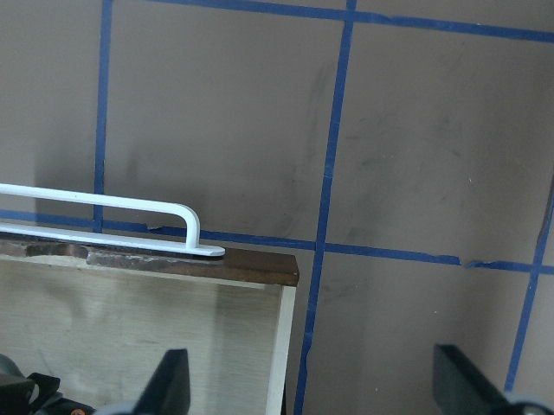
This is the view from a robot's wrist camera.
- What is the depth value of the surface at (314, 384)? Use centimetres. Tell me briefly.
- Somewhere near 46.7 centimeters.
- How far into the scene is the surface at (450, 396), counting from the camera? Use centimetres. Tell me briefly.
- The surface at (450, 396) sits about 13.0 centimeters away.
- If you stretched a string from the surface at (423, 23) straight to the surface at (450, 396), how long would it be? Use centimetres. Tell me briefly.
- My estimate is 37.6 centimeters.
- Tell me how far into the scene the surface at (423, 23) sits, measured from the camera. Use centimetres. Tell me briefly.
- 40.1 centimeters from the camera.
- How far back from the lens is the surface at (4, 386)? Use centimetres. Tell me briefly.
- About 22.2 centimeters.
- What is the depth value of the surface at (19, 93)? Use centimetres. Tell me briefly.
- 41.7 centimeters or so.
- Where along the depth axis is the surface at (373, 209), counting from the camera? Use centimetres. Tell me briefly.
- Approximately 43.3 centimeters.
